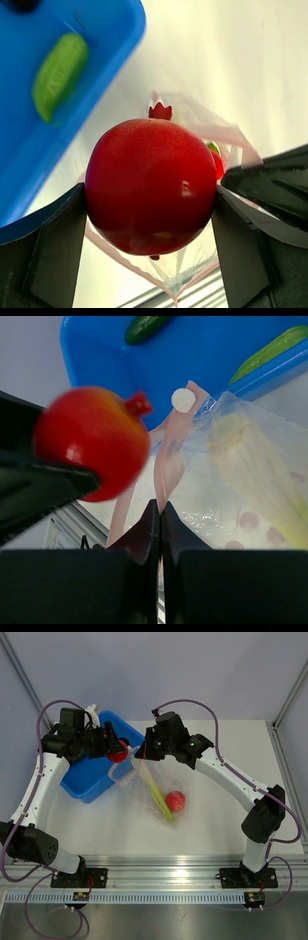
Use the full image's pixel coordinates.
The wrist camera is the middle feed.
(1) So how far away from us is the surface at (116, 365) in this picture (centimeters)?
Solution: approx. 52 centimeters
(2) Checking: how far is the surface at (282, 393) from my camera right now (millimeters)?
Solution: approx. 340 millimeters
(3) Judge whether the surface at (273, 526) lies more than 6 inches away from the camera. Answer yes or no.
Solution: yes
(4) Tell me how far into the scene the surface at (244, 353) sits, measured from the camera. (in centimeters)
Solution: approx. 37 centimeters
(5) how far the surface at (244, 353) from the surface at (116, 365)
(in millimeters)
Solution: approx. 260 millimeters
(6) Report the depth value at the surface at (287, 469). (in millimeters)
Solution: approx. 354 millimeters
